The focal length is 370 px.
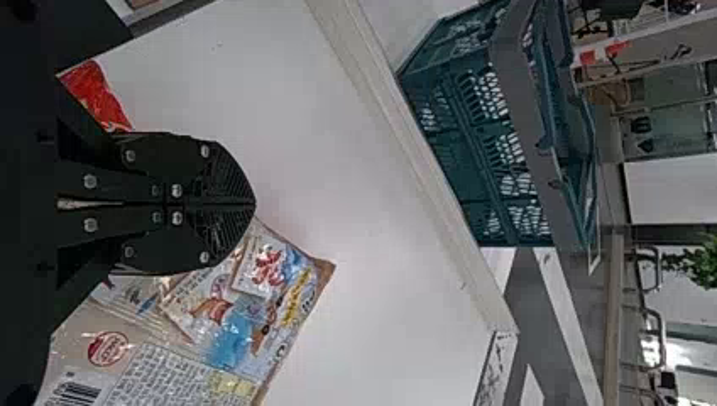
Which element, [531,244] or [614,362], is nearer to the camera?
[531,244]

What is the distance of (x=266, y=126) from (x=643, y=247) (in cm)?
966.4

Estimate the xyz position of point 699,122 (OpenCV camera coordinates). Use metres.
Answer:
(6.895, -1.623, 7.503)

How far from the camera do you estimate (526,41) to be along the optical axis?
34.8 centimetres

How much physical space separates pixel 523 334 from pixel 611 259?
16.806 feet

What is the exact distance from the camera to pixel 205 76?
0.861 feet

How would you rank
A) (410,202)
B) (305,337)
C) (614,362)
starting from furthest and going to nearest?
(614,362) → (410,202) → (305,337)

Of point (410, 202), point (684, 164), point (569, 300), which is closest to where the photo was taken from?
point (410, 202)

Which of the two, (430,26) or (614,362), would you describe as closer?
(430,26)

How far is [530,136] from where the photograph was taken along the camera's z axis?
1.314 feet

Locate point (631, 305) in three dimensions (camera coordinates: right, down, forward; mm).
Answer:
(4924, 1917, 6704)

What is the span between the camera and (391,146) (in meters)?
0.430

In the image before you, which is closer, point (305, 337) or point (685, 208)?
point (305, 337)

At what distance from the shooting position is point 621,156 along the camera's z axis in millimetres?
8488

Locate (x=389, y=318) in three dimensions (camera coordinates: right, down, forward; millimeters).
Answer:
(28, 131, 408)

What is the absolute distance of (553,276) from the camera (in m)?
3.730

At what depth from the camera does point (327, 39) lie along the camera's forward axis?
0.362 meters

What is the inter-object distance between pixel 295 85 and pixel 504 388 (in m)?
2.862

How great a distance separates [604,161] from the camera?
7097 millimetres

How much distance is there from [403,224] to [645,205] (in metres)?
10.554

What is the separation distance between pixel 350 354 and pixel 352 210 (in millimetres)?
141

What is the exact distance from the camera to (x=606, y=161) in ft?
23.733

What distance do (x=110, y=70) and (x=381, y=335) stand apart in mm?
332
